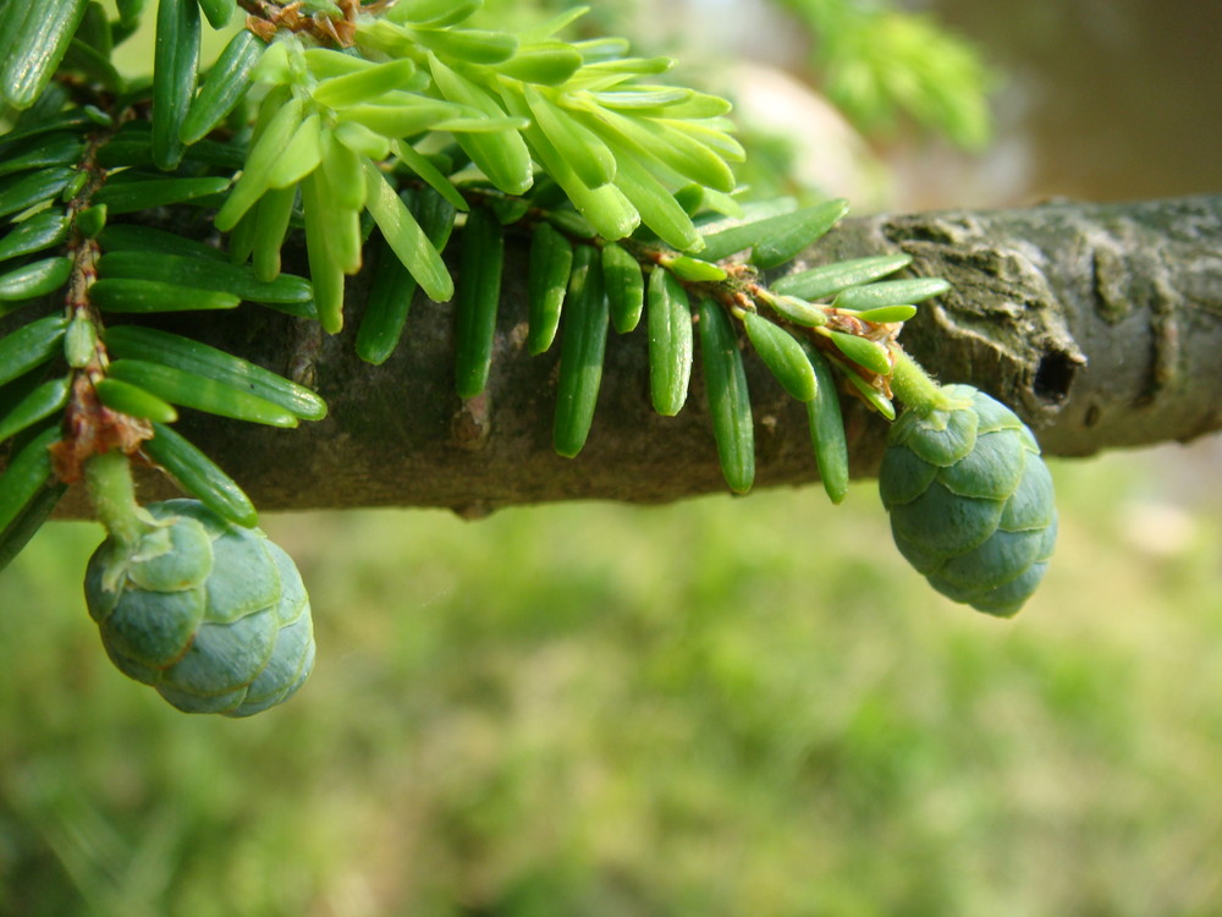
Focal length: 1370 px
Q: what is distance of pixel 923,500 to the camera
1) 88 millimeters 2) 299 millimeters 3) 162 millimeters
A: 1
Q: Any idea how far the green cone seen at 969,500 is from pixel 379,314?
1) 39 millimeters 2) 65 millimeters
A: 1
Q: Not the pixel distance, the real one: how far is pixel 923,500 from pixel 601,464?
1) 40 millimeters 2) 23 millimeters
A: 2
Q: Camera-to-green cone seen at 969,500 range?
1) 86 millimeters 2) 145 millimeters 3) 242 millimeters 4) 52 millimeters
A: 1
